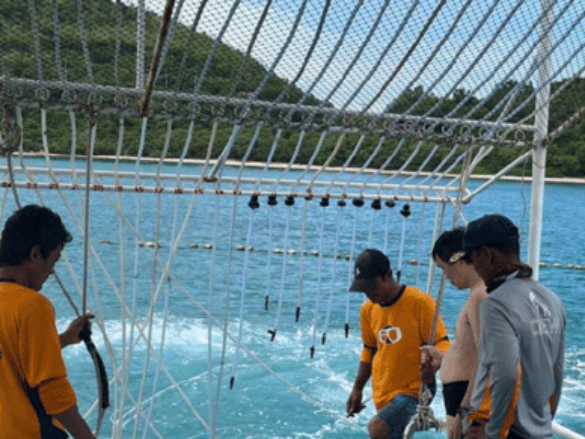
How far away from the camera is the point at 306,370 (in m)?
11.9

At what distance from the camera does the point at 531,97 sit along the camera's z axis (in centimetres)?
337

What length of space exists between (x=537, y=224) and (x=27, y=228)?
7.25ft

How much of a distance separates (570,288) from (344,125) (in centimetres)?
2062

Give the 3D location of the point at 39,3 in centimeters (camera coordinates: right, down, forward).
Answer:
(-78, -67, 272)

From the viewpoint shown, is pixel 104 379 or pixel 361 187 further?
pixel 361 187

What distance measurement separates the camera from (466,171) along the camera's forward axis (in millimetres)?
3913

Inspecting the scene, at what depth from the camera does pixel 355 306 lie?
55.4ft

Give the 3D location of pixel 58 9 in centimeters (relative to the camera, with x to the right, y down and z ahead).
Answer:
(-72, -65, 271)

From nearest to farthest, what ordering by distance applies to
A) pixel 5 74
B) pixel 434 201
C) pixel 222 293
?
1. pixel 5 74
2. pixel 434 201
3. pixel 222 293

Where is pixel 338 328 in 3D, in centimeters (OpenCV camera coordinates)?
(80, 187, 1453)

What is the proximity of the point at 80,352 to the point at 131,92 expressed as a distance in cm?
958

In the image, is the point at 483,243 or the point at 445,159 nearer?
the point at 483,243

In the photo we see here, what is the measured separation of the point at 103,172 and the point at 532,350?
7.34ft

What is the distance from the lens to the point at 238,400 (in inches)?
423

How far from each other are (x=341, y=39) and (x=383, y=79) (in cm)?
28

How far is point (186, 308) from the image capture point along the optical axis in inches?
605

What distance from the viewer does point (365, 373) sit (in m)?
3.79

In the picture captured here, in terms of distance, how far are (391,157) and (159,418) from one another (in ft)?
21.7

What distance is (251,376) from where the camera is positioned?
38.5 ft

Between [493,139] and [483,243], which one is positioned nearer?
[483,243]

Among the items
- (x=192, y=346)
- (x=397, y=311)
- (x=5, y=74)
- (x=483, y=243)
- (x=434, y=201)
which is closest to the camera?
(x=483, y=243)

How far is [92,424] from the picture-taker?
28.4 feet
